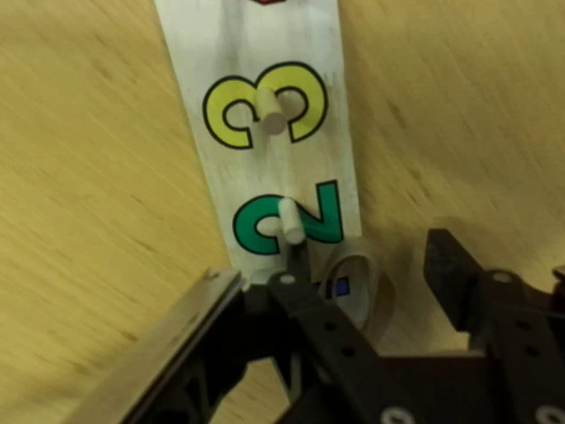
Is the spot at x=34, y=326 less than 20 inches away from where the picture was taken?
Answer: yes
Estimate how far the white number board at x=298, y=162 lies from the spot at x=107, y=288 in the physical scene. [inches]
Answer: 3.8
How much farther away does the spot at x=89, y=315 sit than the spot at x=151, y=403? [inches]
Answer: 4.4
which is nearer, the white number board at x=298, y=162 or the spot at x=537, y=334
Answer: spot at x=537, y=334
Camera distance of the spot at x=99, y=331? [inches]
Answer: 7.7
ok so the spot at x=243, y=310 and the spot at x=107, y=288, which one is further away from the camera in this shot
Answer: spot at x=107, y=288
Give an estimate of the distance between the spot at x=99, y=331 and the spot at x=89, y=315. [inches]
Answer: 0.4
